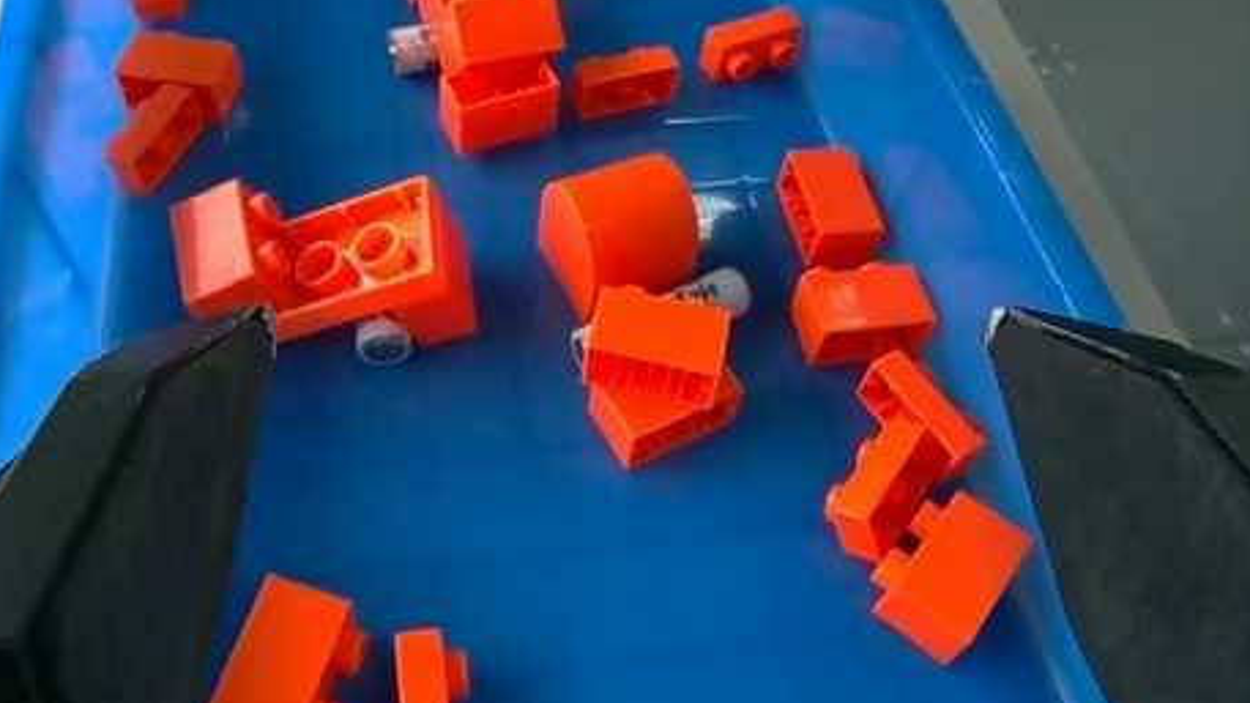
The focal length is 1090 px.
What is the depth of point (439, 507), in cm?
24.2
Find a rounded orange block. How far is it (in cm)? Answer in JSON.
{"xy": [614, 228], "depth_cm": 25.8}
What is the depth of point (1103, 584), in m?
0.081
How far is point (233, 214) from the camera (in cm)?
25.2
